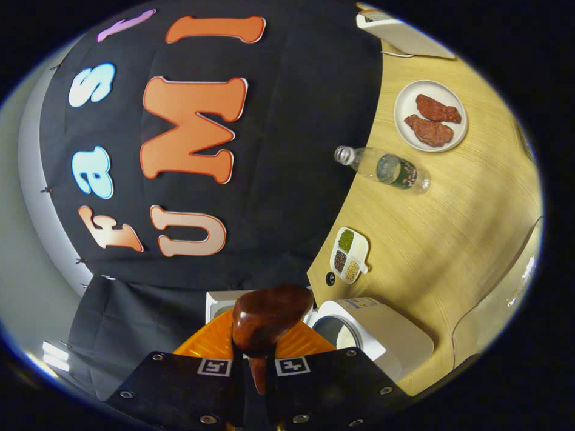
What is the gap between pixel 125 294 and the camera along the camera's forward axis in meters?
0.756

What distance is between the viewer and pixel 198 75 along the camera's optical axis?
363 millimetres

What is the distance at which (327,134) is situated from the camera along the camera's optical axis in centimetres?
58.3

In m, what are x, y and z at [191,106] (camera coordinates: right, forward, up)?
(-0.249, 0.418, 0.355)

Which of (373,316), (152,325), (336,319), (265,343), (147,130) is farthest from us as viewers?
(152,325)

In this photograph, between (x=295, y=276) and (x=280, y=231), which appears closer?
(x=280, y=231)

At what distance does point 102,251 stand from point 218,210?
0.721m

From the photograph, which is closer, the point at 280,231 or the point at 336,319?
the point at 336,319

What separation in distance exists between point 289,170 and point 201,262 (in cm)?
62.9

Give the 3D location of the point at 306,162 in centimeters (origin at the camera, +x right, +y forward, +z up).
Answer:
(6.9, 63.4, 20.0)

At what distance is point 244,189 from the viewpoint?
2.111ft

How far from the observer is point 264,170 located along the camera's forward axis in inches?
24.22

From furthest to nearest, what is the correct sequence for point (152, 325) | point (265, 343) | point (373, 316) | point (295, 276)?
point (295, 276), point (152, 325), point (373, 316), point (265, 343)

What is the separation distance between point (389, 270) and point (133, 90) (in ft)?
2.979

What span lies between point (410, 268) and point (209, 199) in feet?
2.116

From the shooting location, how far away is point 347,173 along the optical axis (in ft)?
2.286

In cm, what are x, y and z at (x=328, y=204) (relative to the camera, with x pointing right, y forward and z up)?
(16.7, 77.6, 5.0)

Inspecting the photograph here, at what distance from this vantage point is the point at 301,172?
0.655 metres

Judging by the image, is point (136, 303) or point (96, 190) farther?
point (136, 303)

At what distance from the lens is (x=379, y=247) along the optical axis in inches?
18.97

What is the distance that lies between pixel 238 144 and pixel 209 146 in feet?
0.288

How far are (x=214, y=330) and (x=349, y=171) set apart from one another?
2.347 ft

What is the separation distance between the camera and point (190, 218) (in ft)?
2.164
